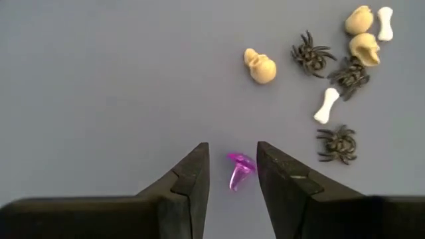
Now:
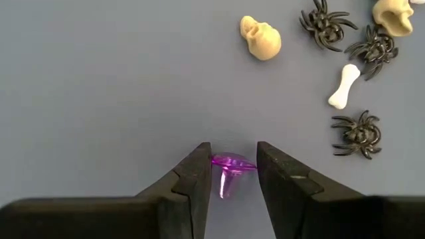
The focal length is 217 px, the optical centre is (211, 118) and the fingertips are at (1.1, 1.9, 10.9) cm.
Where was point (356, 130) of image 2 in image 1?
[336, 141]
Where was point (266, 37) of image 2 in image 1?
[265, 66]
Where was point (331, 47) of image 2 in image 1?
[316, 74]
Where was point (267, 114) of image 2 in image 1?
[264, 126]
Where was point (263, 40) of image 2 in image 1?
[263, 68]
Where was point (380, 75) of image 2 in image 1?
[356, 97]
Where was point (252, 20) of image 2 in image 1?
[253, 52]
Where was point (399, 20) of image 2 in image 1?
[369, 54]
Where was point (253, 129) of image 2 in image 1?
[250, 138]
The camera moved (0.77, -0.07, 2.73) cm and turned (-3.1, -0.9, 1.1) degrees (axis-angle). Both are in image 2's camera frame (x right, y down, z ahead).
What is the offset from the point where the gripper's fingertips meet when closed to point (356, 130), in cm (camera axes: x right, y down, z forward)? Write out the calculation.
Match in image 1: (336, 141)
Lens distortion: small
Corrected for the turn = (336, 141) rotated by (3.1, 0.9, -1.1) degrees = (340, 127)
Parallax in x = 340 - 356 = -16 px
Pixels from centre = 340 - 211 = 129 px
Depth = (focal length × move right - pixels from centre × move ahead) / parallax = (217 × 0.77 - 129 × 2.73) / (-16) = (167.09 - 352.17) / (-16) = -185.08 / (-16) = 11.6 cm
Right of the camera = (x - centre x) × depth / focal length = (356 - 211) × 11.6 / 217 = 7.8 cm
Down from the camera = (y - centre y) × depth / focal length = (130 - 118) × 11.6 / 217 = 0.6 cm
From the fingertips = (right, down, depth) - fingertips = (7.8, 0.6, 11.6) - (1.1, 1.9, 10.9) = (6.7, -1.3, 0.7) cm
Is that point where the fingertips would close? no
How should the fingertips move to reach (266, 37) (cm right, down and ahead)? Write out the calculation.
Match in image 1: (265, 66)
Lens distortion: small
Corrected for the turn = (265, 66) rotated by (3.1, 0.9, -1.1) degrees = (268, 52)
Parallax in y = 52 - 37 = 15 px
Pixels from centre = 52 - 118 = -66 px
Depth = (focal length × move down - pixels from centre × move ahead) / parallax = (217 × (-0.07) - (-66) × 2.73) / 15 = (-15.19 - (-180.18)) / 15 = 164.99 / 15 = 11.0 cm
Right of the camera = (x - centre x) × depth / focal length = (266 - 211) × 11.0 / 217 = 2.8 cm
Down from the camera = (y - centre y) × depth / focal length = (37 - 118) × 11.0 / 217 = -4.1 cm
From the fingertips = (right, down, depth) - fingertips = (2.8, -4.1, 11.0) - (1.1, 1.9, 10.9) = (1.7, -6.0, 0.1) cm
Is that point where the fingertips would close? no
